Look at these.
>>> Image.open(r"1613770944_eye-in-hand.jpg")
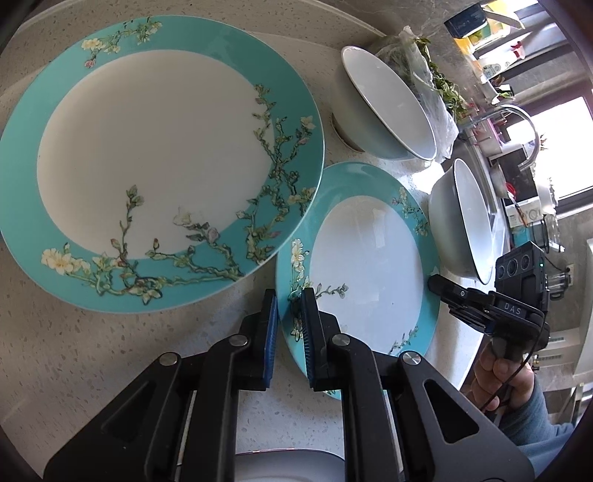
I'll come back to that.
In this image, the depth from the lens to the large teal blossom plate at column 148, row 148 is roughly 10.7 centimetres.
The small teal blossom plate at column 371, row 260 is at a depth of 16.4 centimetres.
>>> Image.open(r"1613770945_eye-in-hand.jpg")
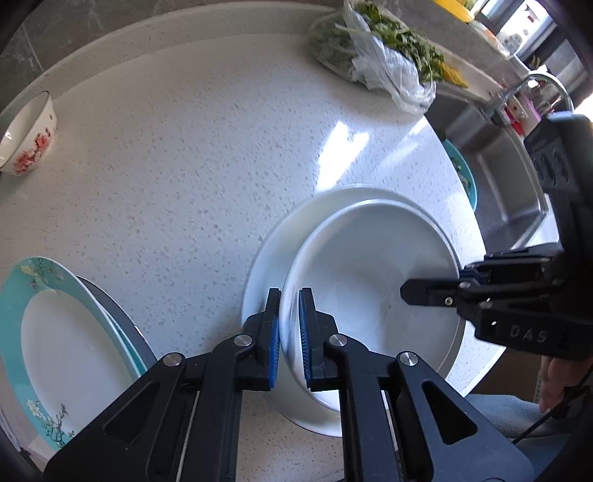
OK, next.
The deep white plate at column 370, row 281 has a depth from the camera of 15.6 centimetres.
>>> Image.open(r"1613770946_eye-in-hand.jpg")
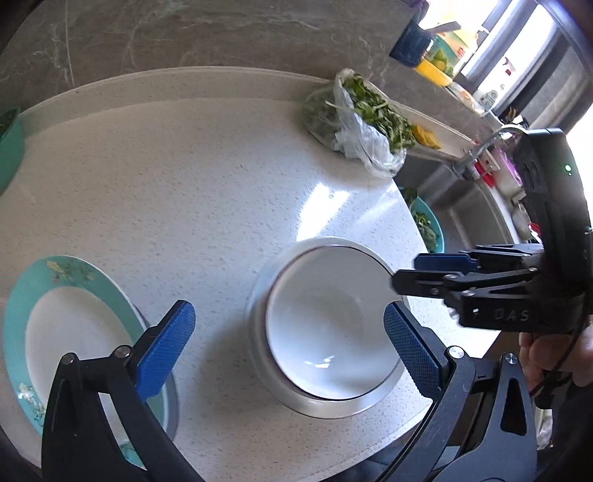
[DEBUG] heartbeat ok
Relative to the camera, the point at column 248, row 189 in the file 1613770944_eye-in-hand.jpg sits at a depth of 12.8 centimetres.
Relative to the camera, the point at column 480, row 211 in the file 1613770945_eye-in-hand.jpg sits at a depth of 72.1 centimetres.
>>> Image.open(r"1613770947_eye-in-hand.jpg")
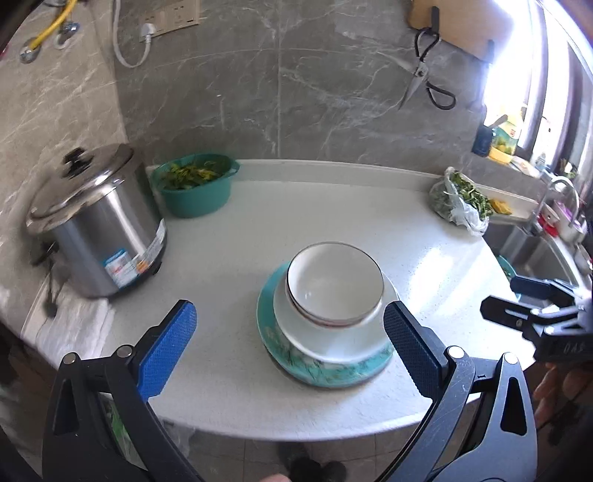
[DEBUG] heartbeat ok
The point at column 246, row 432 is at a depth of 20.2 centimetres.
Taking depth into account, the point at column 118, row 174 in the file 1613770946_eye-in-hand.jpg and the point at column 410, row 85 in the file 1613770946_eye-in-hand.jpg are 69.9 centimetres apart.
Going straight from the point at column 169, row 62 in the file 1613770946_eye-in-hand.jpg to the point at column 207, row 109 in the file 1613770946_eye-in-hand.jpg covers 13.5 centimetres.
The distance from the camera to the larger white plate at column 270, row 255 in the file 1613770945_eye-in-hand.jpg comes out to 12.0 centimetres.
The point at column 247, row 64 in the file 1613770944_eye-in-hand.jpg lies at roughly 13.8 centimetres from the camera.
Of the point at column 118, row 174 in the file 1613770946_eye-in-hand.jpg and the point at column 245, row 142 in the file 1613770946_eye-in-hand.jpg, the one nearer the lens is the point at column 118, row 174 in the file 1613770946_eye-in-hand.jpg.
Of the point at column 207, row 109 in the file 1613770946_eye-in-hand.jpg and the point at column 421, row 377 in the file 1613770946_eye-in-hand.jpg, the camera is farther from the point at column 207, row 109 in the file 1613770946_eye-in-hand.jpg.
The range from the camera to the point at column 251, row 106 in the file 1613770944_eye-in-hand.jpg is 14.1 centimetres.
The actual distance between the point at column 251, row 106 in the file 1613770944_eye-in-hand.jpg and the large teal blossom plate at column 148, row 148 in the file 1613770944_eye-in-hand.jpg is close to 7.7 centimetres.
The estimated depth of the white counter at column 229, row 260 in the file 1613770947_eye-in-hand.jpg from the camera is 39.7 centimetres.
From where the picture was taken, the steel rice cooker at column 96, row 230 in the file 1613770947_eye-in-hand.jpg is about 22.8 centimetres away.
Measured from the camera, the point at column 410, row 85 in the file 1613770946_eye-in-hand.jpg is 46.1 centimetres away.
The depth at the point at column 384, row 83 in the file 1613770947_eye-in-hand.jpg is 42.9 centimetres.
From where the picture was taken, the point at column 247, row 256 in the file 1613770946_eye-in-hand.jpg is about 27.2 centimetres away.
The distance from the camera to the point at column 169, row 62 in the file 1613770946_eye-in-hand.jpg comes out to 28.9 centimetres.
